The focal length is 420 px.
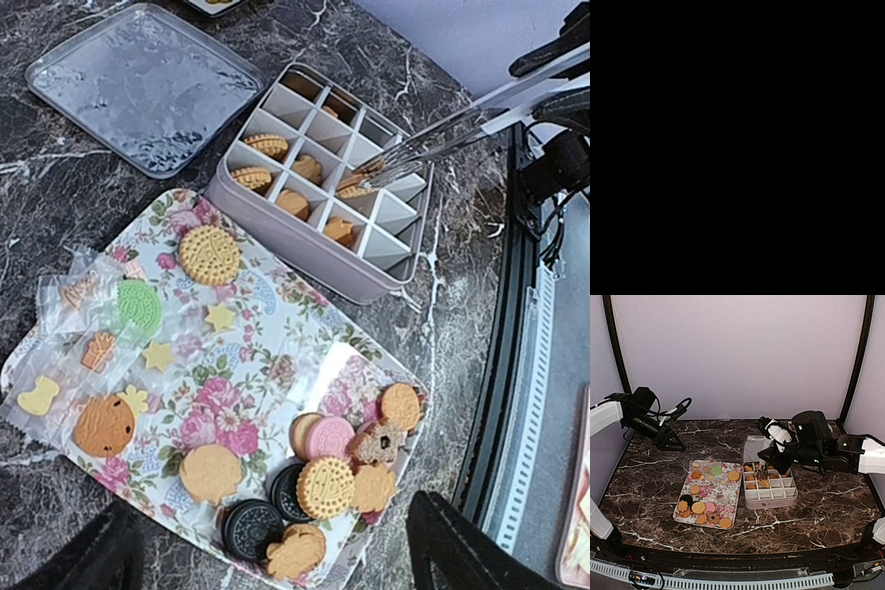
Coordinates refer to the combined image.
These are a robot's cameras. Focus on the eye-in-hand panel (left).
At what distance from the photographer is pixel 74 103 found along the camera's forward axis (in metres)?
0.313

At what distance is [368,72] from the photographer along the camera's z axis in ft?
1.712

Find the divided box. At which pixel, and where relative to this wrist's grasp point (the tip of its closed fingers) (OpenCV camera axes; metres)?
[302, 252], offset (0.010, -0.088, 0.244)

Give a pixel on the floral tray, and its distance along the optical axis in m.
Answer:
(242,393), 0.303 m

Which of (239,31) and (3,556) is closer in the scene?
(3,556)

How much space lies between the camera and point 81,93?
320mm

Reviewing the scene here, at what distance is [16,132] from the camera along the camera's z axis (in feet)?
0.930

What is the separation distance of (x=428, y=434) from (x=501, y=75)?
0.650 m

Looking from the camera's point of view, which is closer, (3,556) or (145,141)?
(3,556)

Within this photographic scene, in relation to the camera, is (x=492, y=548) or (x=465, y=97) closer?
(x=492, y=548)

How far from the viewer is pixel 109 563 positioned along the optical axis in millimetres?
68

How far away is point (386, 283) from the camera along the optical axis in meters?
0.333

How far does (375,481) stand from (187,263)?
0.732ft

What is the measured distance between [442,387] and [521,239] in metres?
0.298

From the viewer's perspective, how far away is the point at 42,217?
0.907 feet

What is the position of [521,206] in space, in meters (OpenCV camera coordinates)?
(0.348, -0.133, 0.575)

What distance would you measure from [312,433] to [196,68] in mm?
367

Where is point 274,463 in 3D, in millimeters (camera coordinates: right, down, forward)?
(-14, 126, 297)

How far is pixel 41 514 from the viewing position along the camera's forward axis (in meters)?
0.215
